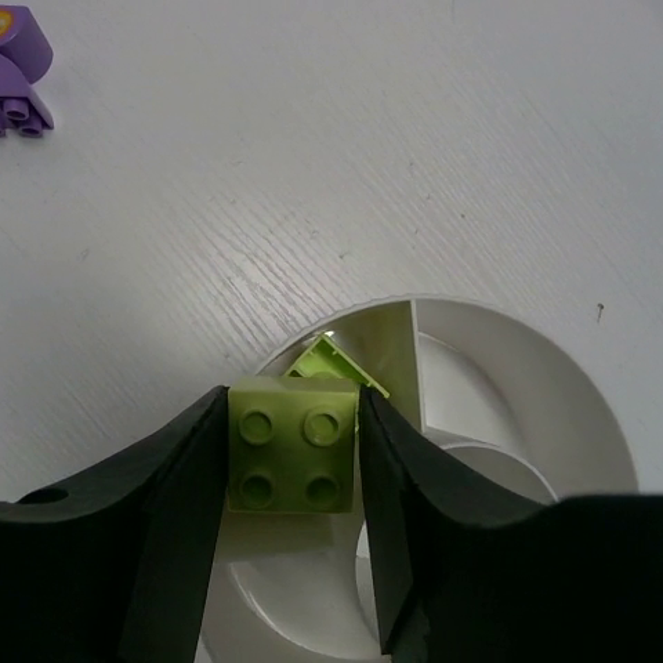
The square lime four-stud brick near (292, 424) is the goal; which way does the round white divided dish near (475, 379) move relative to the camera: farther or closer?
(A) farther
(B) closer
Answer:
(B)
The round white divided dish near (475, 379) left of the hand?
(A) Yes
(B) No
Answer:
(B)
If the square lime four-stud brick near (292, 424) were picked up and set down at the round white divided dish near (475, 379), which way would it have moved across the image: left or right?
(A) left
(B) right
Answer:
(B)
